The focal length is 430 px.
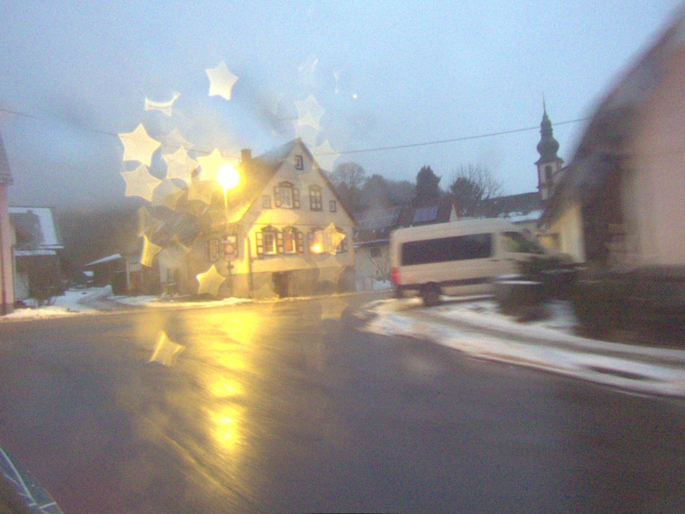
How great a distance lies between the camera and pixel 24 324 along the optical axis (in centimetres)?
1467

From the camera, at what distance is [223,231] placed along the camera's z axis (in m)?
22.9

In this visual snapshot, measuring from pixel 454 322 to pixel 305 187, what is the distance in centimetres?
1886

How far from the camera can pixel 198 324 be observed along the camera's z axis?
12702 mm

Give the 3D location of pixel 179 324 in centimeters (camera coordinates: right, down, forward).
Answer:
(-478, 193, 1262)

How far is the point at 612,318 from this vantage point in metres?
6.96

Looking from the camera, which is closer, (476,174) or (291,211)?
(291,211)

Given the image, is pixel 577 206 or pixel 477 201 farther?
pixel 477 201

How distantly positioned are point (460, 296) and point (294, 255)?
1479 centimetres

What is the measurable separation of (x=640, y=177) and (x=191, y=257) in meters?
27.4

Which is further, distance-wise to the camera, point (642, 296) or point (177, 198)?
point (177, 198)

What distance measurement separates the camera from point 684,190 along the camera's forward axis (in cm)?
643

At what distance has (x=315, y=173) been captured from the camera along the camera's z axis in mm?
28241

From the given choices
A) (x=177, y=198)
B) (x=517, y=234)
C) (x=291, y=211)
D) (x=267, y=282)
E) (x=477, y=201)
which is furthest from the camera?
(x=477, y=201)

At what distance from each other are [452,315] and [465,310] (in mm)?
1110

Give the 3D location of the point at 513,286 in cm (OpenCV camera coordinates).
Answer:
(383, 64, 952)

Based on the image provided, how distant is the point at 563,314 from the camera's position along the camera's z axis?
8705 millimetres

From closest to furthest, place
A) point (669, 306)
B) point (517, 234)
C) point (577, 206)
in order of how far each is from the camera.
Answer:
1. point (669, 306)
2. point (517, 234)
3. point (577, 206)

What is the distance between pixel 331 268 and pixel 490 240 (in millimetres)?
16218

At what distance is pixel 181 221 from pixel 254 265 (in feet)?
39.1

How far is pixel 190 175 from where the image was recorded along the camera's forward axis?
3531 centimetres

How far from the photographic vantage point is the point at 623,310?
22.6 feet

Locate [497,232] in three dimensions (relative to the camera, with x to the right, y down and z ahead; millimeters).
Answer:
(4857, -749, 13304)
